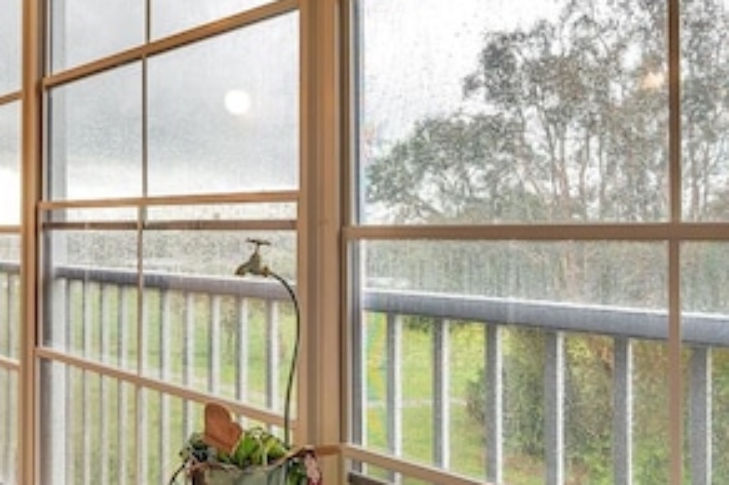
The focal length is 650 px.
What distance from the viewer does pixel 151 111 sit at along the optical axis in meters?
2.09

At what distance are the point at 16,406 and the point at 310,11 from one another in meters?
2.23

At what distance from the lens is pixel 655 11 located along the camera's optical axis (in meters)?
1.26

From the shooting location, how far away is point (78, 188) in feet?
7.80

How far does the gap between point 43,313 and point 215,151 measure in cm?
123

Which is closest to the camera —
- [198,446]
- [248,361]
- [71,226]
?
[198,446]

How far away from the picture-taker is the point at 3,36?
276 cm

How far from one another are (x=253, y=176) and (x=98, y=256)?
881 millimetres

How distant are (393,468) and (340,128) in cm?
82

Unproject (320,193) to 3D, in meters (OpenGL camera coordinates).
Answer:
(-0.12, 0.12, -1.64)

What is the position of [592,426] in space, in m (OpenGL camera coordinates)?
(0.42, -0.35, -1.34)

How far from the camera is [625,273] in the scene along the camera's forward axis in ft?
4.21

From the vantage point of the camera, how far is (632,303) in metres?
1.28

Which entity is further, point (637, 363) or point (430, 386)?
point (430, 386)

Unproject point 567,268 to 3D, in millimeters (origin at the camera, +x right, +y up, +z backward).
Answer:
(379, -49, -1345)

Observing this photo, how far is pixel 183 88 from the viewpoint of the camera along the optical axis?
2.00 meters

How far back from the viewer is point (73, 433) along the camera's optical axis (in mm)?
2446

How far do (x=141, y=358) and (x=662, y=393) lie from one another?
1549 millimetres

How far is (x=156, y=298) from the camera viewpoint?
2102 millimetres

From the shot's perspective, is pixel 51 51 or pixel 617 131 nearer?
pixel 617 131

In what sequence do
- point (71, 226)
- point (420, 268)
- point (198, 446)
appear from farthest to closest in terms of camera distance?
point (71, 226) → point (420, 268) → point (198, 446)

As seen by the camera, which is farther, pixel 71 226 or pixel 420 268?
pixel 71 226

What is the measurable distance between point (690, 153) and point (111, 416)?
78.7 inches
